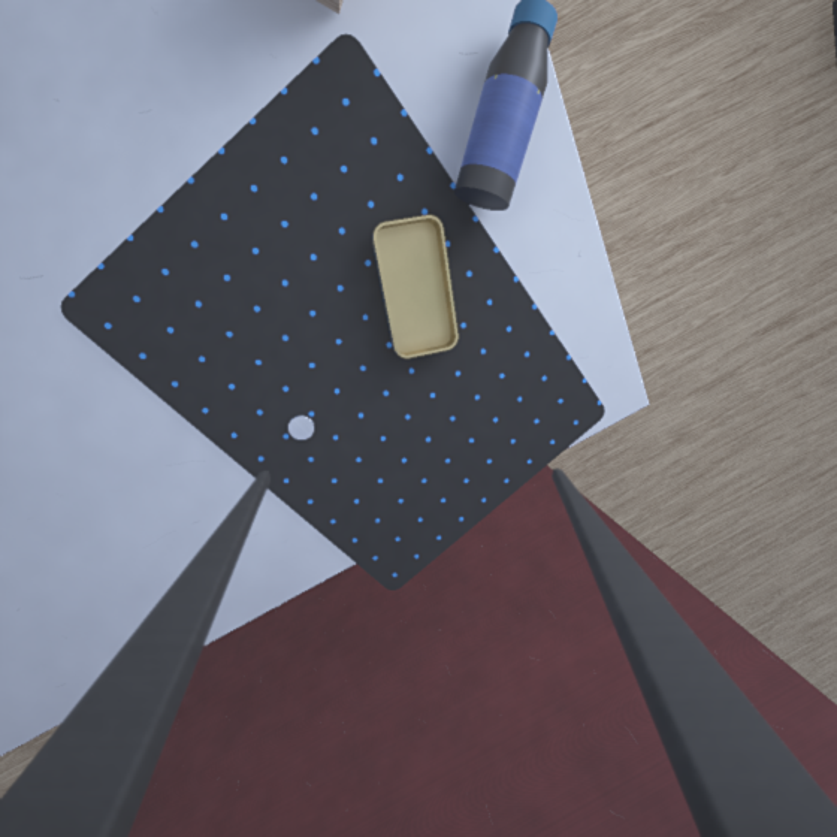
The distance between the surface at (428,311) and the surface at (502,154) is 120 mm.
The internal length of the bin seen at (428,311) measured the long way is 98 mm.
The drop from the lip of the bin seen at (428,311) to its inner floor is 15 mm.
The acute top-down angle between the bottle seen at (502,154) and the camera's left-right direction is 74°.
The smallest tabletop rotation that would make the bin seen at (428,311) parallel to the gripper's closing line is 80°.
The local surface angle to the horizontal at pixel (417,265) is 0°.
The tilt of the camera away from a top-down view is 20°.
